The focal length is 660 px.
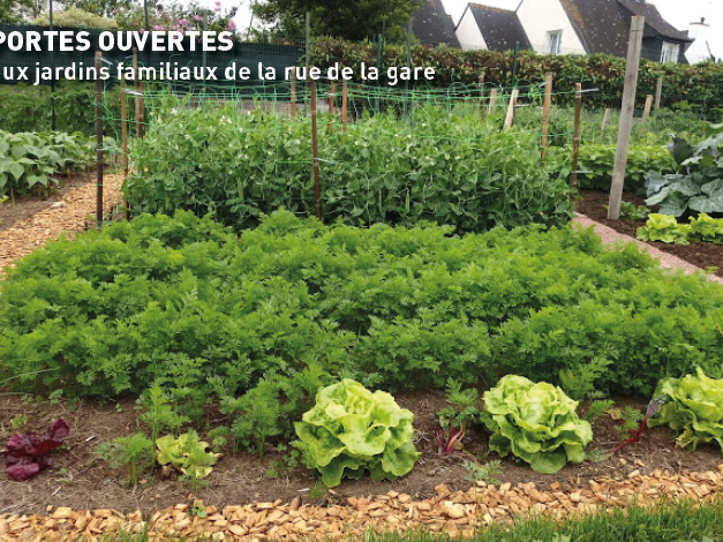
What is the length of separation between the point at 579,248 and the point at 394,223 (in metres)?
1.85

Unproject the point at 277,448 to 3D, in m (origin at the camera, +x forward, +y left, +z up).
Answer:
(2.99, 0.38, -0.80)

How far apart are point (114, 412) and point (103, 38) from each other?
12901mm

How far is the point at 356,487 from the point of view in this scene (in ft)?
9.15

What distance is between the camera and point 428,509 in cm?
266

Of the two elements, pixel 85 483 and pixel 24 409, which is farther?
pixel 24 409

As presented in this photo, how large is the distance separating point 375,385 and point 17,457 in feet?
5.62

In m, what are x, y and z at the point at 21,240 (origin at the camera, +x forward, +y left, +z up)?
(6.11, 3.13, 0.28)

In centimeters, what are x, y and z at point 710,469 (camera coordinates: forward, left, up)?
(300, -160, -91)

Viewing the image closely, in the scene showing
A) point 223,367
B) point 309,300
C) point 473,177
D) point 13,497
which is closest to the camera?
point 13,497

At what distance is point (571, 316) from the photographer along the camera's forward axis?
3.42 metres

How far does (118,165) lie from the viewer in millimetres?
8842

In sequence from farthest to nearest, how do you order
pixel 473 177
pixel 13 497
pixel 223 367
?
pixel 473 177, pixel 223 367, pixel 13 497

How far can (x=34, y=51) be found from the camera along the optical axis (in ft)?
43.2

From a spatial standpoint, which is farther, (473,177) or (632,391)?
(473,177)

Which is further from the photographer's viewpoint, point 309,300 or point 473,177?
point 473,177

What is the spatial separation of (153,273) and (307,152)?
2262mm

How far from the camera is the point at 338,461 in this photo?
279 centimetres

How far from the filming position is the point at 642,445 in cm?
316

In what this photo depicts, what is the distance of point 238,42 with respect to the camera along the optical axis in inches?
587

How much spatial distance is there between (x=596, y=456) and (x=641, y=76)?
19221 mm

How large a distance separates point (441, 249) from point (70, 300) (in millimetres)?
2299

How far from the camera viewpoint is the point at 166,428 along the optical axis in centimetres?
307
